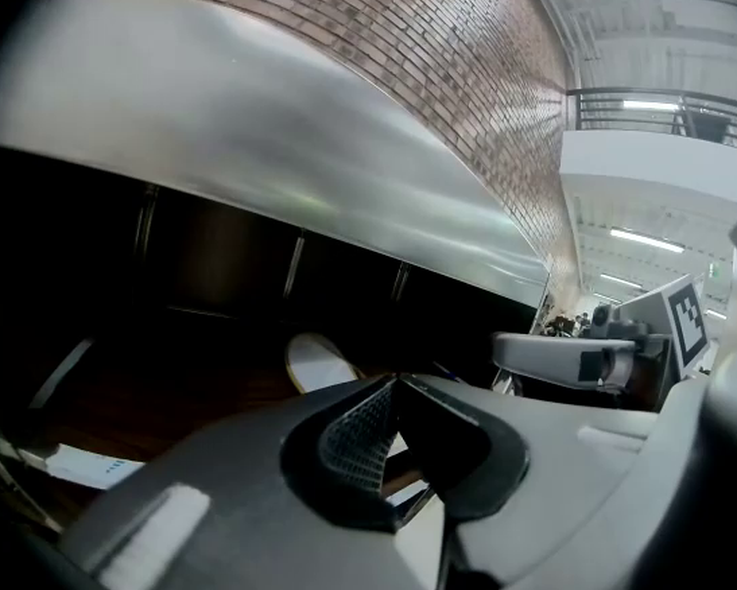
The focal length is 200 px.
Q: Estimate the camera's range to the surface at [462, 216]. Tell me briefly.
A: Looking through the camera, the surface at [462, 216] is about 13.0 centimeters away.
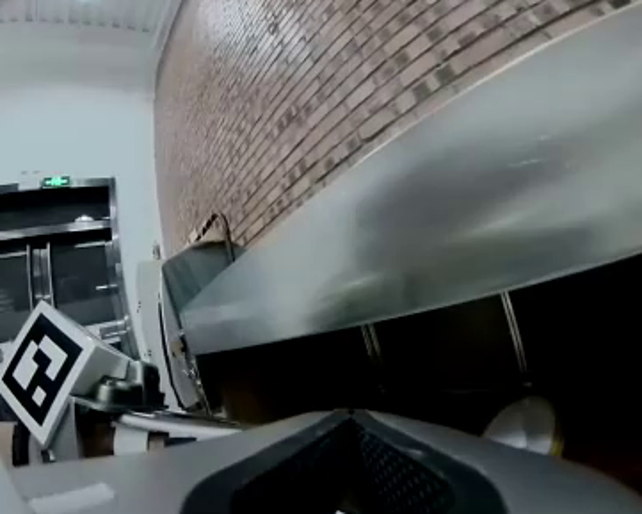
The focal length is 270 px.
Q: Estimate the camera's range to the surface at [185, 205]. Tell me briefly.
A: Looking through the camera, the surface at [185, 205] is about 224.8 centimeters away.
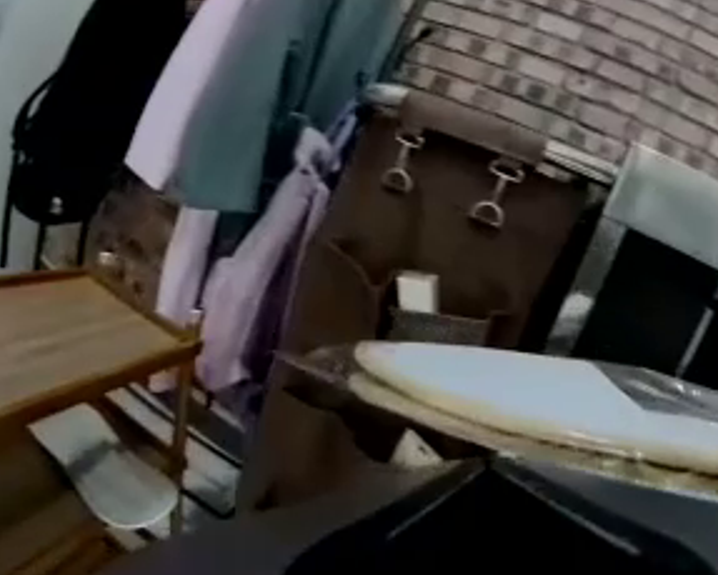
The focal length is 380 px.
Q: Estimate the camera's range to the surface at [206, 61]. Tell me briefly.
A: Looking through the camera, the surface at [206, 61] is about 53.2 centimeters away.
